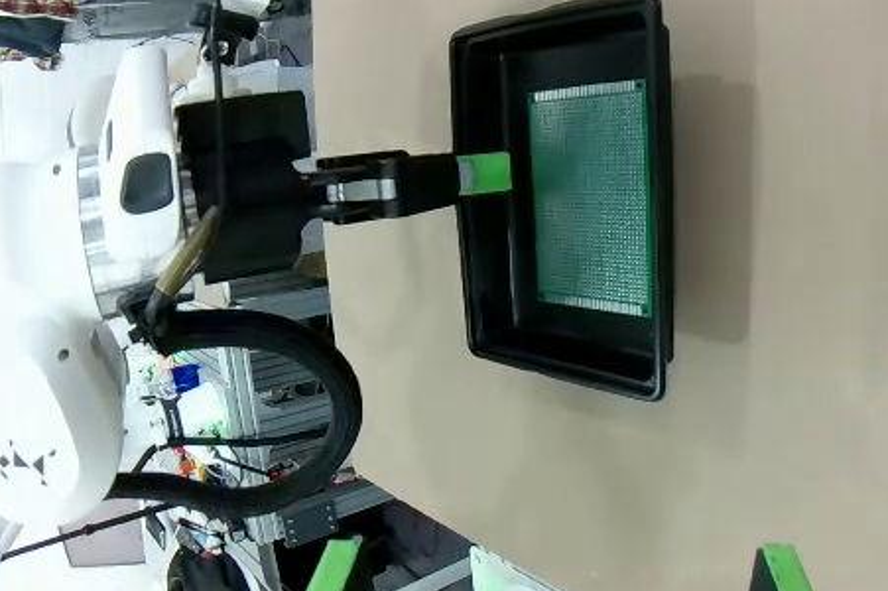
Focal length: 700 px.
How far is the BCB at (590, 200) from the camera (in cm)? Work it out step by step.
Real size ≈ 11.9 cm
Endpoints: (586, 85), (595, 310)
Size in pixels = √((595 − 586)² + (310 − 85)²) = 225 px
Distance from the camera = focal length × real size ÷ size in pixels = 700 × 11.9 ÷ 225 = 37.0 cm
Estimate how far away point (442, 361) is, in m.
0.55
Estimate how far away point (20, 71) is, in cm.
213.0
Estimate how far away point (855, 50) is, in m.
0.27
